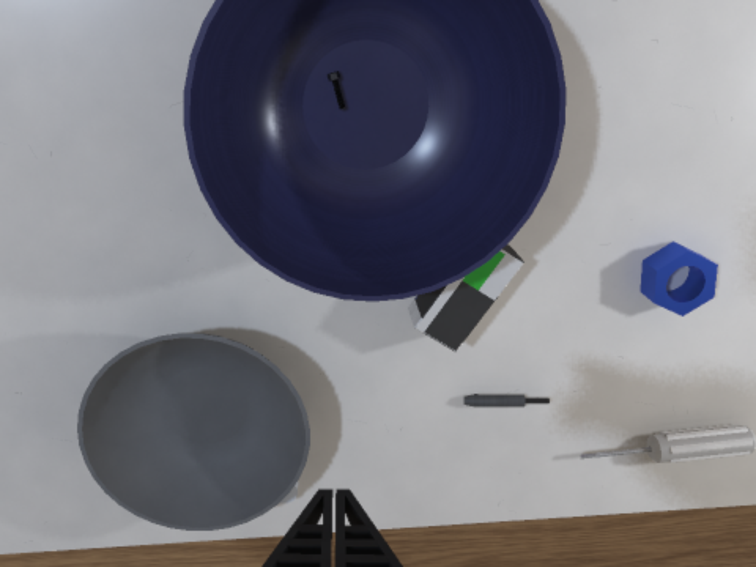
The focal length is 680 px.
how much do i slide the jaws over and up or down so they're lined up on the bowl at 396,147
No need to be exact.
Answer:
right: 3 cm; up: 4 cm
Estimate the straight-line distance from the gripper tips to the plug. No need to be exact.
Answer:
32 cm
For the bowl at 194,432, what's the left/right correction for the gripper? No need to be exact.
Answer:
left: 10 cm
